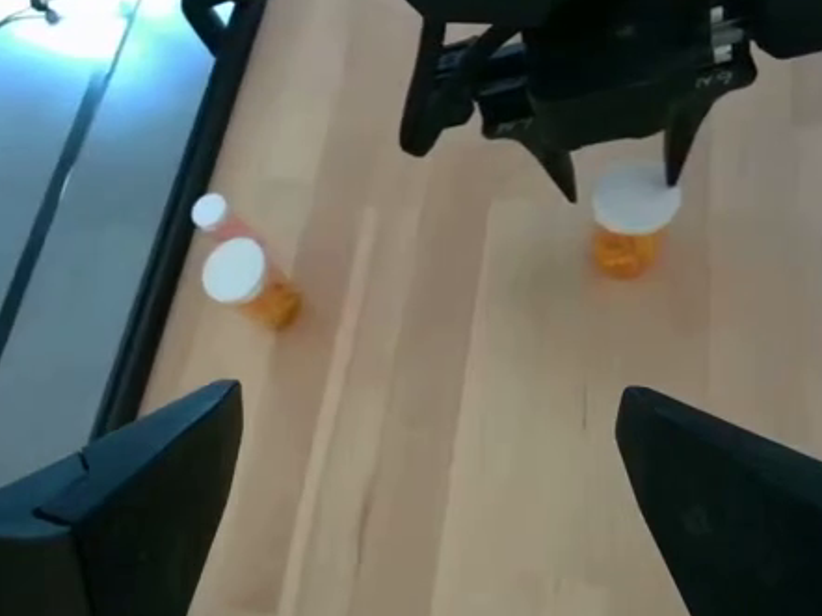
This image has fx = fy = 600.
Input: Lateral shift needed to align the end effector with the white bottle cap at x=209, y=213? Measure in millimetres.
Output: 129 millimetres to the left, approximately.
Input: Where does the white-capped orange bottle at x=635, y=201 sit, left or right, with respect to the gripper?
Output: The answer is right.
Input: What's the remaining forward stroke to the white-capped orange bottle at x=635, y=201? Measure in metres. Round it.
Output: Something like 0.23 metres.
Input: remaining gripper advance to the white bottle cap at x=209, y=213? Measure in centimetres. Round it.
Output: It's 32 centimetres.
